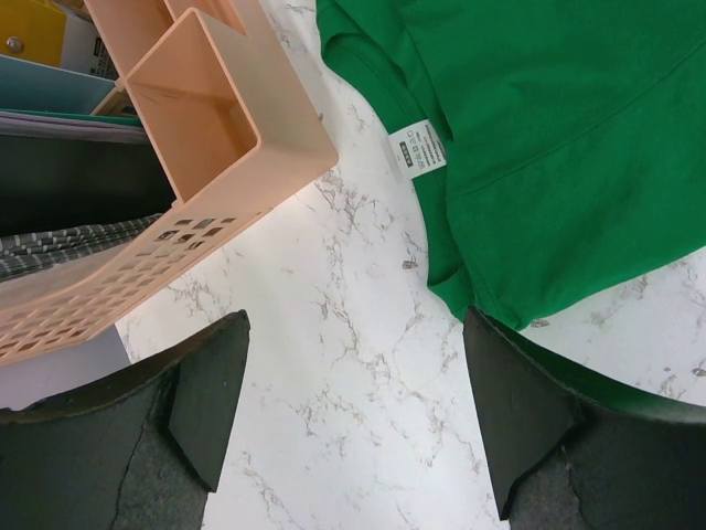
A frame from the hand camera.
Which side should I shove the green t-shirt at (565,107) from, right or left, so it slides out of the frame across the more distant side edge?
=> right
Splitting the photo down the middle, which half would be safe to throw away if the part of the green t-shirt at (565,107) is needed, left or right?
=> left
